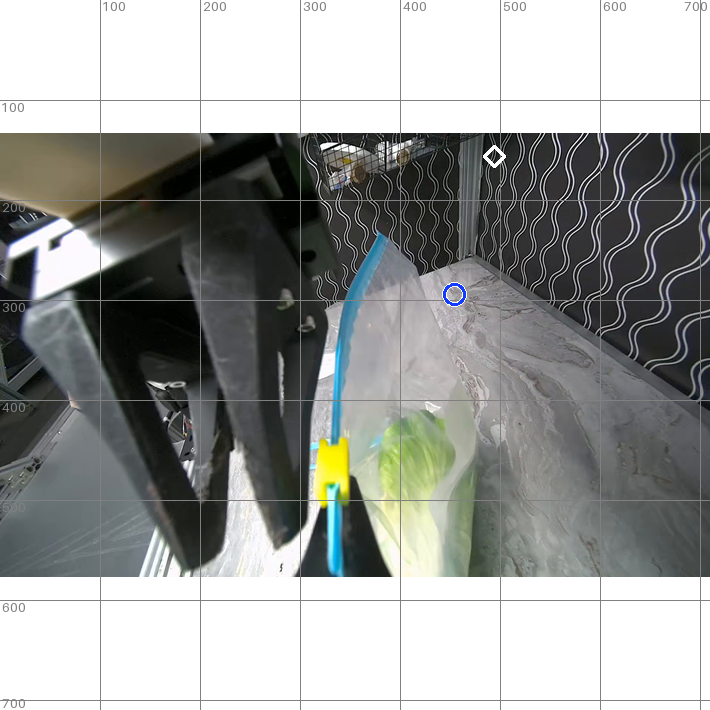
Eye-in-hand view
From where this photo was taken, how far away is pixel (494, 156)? 567 millimetres
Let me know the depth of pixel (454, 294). 613 millimetres
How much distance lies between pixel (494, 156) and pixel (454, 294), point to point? 296 millimetres
